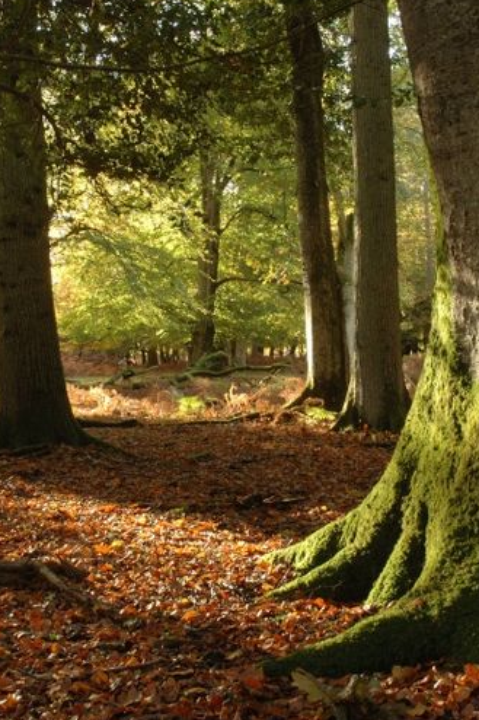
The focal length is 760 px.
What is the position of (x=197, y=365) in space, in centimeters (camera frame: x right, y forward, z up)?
(-118, 2111, -13)

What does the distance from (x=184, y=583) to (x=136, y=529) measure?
4.77ft

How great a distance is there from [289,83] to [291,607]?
162 inches

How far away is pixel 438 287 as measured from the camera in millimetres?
4096

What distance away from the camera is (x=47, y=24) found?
200 inches

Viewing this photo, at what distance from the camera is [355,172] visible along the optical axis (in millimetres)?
10168

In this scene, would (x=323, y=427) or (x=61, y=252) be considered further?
(x=61, y=252)

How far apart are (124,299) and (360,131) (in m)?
10.4

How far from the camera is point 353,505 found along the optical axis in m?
6.87

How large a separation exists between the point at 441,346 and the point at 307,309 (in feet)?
27.5

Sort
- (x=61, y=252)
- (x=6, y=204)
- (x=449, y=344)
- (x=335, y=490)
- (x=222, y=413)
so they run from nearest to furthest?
(x=449, y=344)
(x=335, y=490)
(x=6, y=204)
(x=222, y=413)
(x=61, y=252)

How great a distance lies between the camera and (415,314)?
877 inches

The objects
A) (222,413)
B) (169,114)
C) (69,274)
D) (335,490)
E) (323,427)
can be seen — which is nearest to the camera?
(169,114)

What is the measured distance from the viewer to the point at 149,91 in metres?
5.76

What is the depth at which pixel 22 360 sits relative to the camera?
9.23 m

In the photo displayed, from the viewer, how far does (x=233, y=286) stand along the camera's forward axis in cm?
2536

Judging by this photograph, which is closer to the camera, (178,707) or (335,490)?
(178,707)

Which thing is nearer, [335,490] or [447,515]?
[447,515]

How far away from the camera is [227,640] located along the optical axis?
3.95 metres

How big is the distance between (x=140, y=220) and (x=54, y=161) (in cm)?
1150

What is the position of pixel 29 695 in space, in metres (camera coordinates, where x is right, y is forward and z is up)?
(-0.94, 3.42, -1.50)

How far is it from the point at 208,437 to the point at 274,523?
184 inches

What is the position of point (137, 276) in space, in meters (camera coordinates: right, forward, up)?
(-2.10, 15.52, 1.72)
